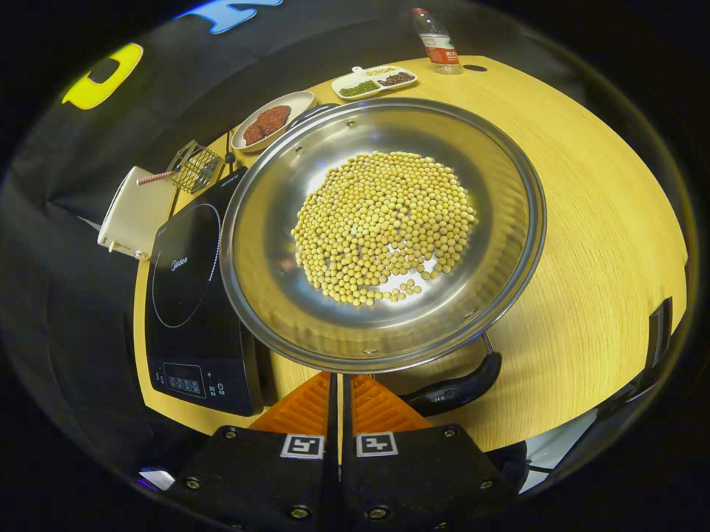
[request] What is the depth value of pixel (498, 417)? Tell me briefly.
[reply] Somewhere near 13.4 centimeters.
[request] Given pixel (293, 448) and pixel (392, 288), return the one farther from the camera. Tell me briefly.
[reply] Pixel (392, 288), by depth.
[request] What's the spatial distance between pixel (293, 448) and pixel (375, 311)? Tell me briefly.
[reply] 13.4 centimeters
